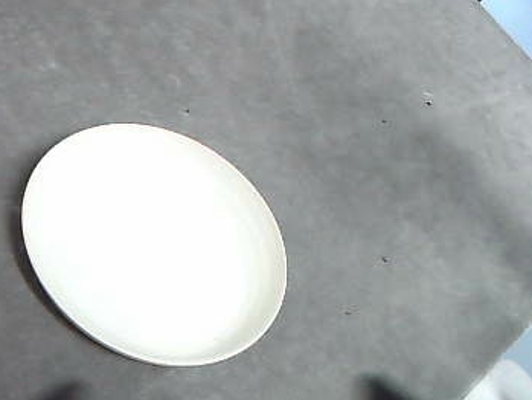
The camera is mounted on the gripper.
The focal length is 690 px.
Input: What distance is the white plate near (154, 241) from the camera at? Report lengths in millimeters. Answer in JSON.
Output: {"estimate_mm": 510}
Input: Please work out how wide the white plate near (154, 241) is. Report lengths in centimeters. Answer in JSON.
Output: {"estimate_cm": 19.9}
